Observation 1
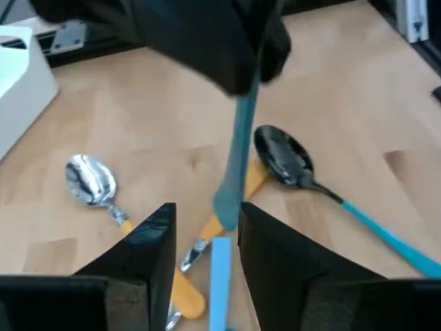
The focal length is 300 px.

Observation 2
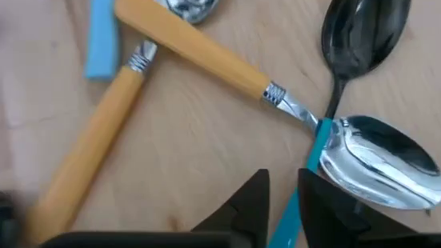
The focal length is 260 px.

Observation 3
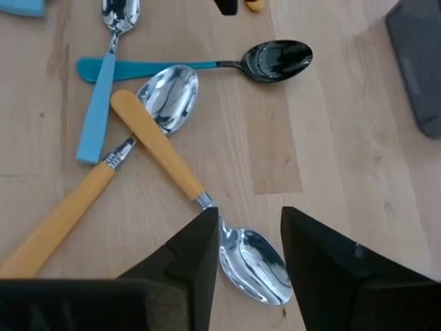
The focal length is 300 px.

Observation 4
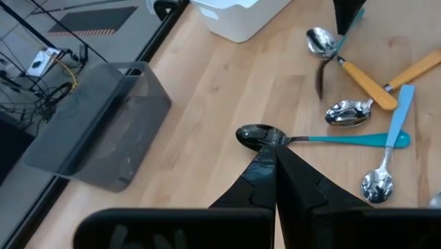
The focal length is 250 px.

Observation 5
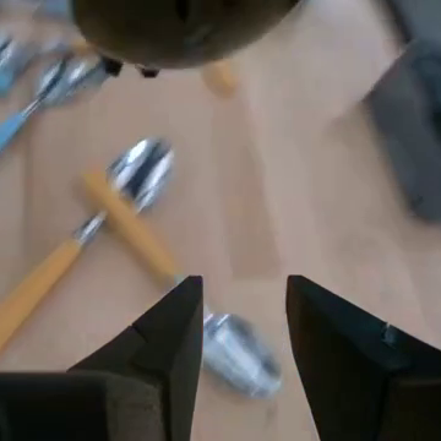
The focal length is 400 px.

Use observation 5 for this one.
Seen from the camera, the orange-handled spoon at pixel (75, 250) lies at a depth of twenty-five centimetres.
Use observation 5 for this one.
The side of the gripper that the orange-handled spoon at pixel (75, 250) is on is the left.
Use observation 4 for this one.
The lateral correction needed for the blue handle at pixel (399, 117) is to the right.
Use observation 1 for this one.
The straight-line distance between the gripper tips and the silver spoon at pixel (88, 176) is twenty centimetres.
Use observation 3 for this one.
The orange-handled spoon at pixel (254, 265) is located eleven centimetres from the end effector's fingertips.
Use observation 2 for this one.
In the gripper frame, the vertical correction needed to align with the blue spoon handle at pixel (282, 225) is three centimetres down.
